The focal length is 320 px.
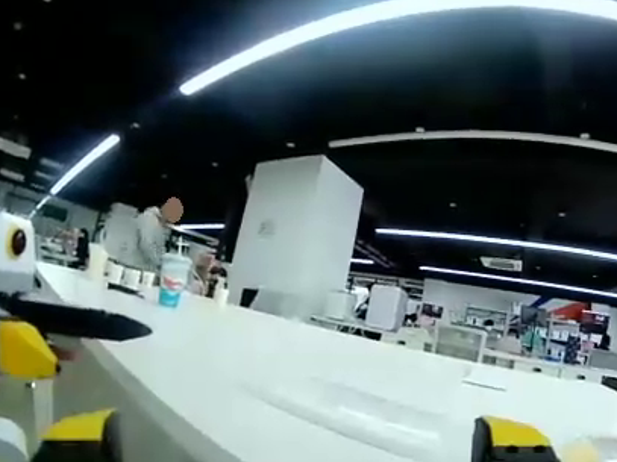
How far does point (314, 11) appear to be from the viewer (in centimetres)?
200.3

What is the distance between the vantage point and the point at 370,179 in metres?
4.23

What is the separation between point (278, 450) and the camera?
0.17 m

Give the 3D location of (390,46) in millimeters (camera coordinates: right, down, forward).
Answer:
(651, -1498, 2187)

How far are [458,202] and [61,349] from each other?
4.59 meters

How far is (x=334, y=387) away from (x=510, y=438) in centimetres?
33.0

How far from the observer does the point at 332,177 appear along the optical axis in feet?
12.81

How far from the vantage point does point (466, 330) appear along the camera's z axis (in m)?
2.22

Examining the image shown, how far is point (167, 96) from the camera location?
3192 millimetres

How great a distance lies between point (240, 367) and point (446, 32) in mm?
2514

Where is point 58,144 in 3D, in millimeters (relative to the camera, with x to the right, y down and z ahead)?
(-4350, -1759, 4253)

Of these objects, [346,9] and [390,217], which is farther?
[390,217]

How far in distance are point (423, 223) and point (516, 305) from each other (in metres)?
2.27

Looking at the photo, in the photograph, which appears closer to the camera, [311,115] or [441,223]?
[311,115]

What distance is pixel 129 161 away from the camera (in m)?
4.72

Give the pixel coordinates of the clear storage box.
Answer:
(376,414)

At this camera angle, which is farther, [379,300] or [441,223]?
[441,223]

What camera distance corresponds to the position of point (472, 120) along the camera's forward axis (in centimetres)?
267.5
